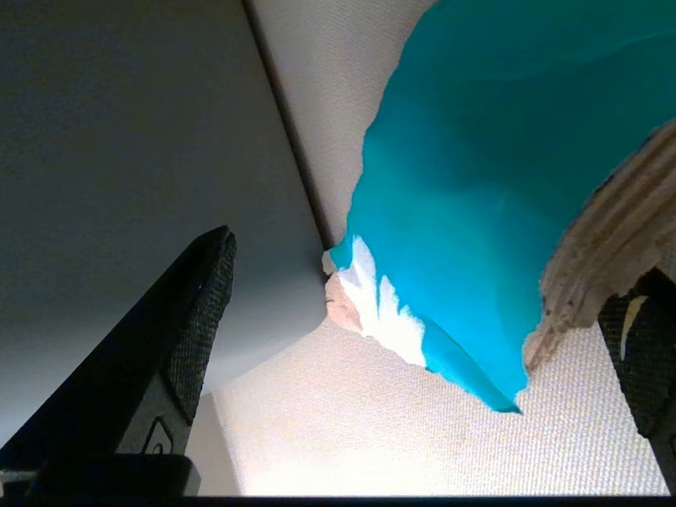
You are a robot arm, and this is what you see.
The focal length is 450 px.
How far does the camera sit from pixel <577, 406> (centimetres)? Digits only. 12.3
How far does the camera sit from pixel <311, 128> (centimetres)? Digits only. 21.8
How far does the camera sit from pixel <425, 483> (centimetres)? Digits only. 18.1
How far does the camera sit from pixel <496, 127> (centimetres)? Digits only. 11.6
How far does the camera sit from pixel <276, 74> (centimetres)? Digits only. 23.8
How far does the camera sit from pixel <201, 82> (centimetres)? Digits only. 23.1
